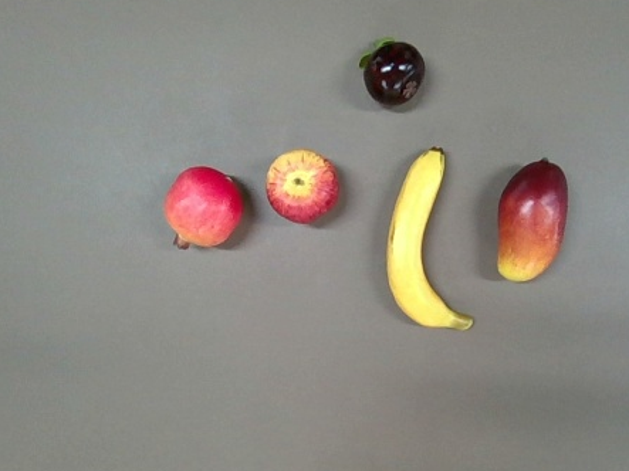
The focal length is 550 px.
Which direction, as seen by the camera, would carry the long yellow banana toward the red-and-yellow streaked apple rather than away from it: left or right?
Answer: left
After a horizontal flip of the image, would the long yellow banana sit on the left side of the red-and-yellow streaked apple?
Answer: yes
